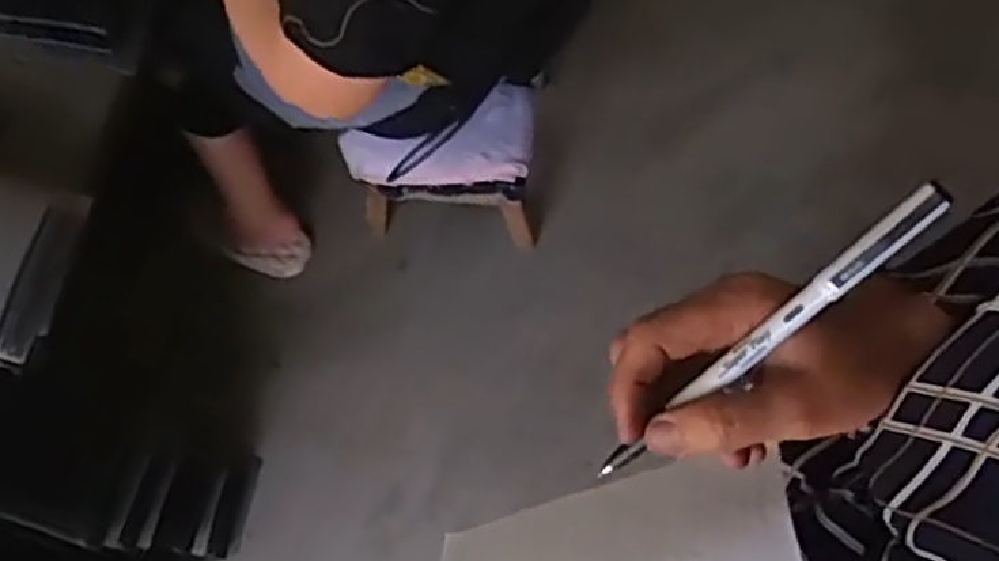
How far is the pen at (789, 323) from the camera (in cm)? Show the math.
Edges: (601, 478), (945, 188)
Physical size across the line of sight ≈ 16.5 cm
Size in pixels = √((945 − 601)² + (478 − 188)²) = 450 px
Focal length ≈ 930 px
Depth = focal length × physical size / size in pixels = 930 × 16.5 / 450 = 34.1 cm
